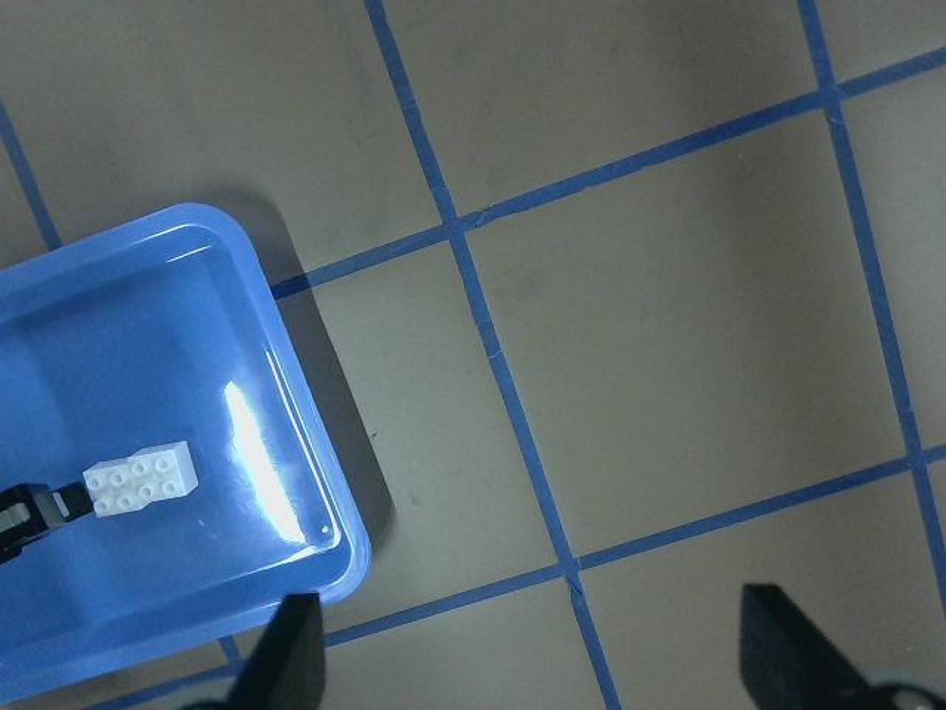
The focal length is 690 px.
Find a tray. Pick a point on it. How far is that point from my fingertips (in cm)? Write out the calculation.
Where the fingertips would meet: pixel (526, 602), depth ≈ 16.0 cm
Tray: pixel (148, 372), depth ≈ 45.2 cm
Forward = object depth − fingertip depth = 45.2 − 16.0 = 29.2 cm
Right of the fingertips ≈ -22.7 cm
Down from the fingertips ≈ -4.7 cm
Total distance = √(forward² + right² + down²) = √(29.2² + (-22.7)² + (-4.7)²) = 37.3 cm
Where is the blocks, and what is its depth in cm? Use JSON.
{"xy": [142, 481], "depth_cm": 44.5}
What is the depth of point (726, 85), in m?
0.41
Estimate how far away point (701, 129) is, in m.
0.41
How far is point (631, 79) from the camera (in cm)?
41.0
